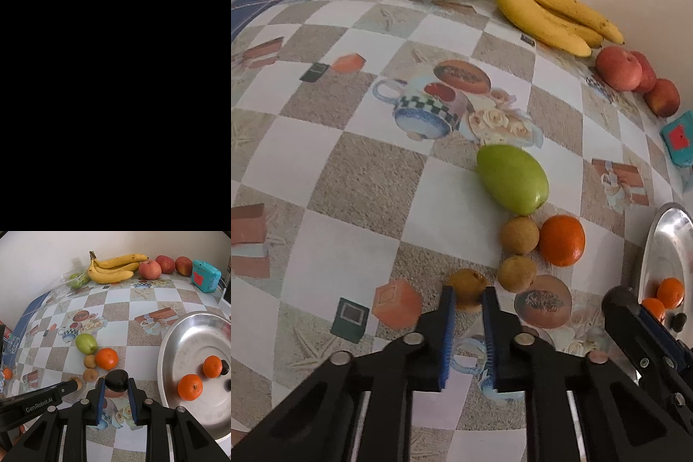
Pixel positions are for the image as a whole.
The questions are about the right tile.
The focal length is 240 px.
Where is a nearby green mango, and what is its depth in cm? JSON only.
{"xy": [512, 178], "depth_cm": 13.8}
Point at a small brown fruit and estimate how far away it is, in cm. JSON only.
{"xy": [468, 283], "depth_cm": 13.0}
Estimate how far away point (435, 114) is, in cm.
16.6
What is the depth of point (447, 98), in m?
0.172
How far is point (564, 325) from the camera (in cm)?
16.5
